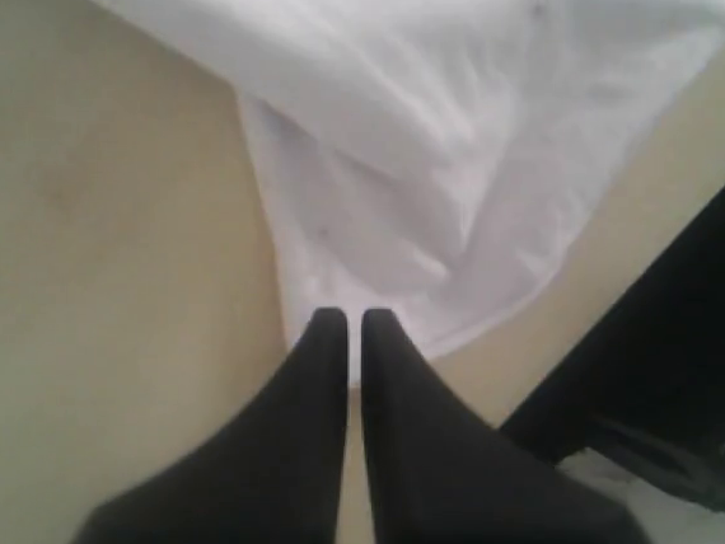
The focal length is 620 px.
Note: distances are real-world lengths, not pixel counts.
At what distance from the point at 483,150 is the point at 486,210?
0.074ft

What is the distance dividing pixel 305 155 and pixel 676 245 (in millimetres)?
165

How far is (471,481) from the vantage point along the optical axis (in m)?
0.071

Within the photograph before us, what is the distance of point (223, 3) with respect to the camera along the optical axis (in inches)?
6.94

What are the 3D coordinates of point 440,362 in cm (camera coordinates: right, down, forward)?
(3.0, 3.5, 24.4)

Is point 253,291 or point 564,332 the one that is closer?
point 253,291

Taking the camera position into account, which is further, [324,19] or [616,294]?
[616,294]

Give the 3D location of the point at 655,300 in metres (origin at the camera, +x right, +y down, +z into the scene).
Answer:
(0.126, 0.012, 0.273)

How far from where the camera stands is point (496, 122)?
0.717 feet

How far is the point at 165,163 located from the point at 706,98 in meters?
0.203

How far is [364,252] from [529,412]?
0.109 m

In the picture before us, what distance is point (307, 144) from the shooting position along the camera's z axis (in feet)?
0.648

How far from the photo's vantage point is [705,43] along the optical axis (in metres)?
0.234

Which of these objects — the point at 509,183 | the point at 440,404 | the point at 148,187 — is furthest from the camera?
the point at 509,183

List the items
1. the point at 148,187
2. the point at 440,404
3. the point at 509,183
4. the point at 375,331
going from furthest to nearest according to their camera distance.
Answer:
the point at 509,183 → the point at 148,187 → the point at 375,331 → the point at 440,404

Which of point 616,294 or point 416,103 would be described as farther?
point 616,294

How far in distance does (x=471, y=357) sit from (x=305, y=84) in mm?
124

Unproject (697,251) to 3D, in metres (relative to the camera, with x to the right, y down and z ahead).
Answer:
(0.144, -0.009, 0.272)

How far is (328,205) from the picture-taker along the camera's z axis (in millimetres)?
207

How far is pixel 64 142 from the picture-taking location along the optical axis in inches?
6.88

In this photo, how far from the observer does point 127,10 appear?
169mm

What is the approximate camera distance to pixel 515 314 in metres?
0.248

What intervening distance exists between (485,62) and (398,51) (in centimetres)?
3.2
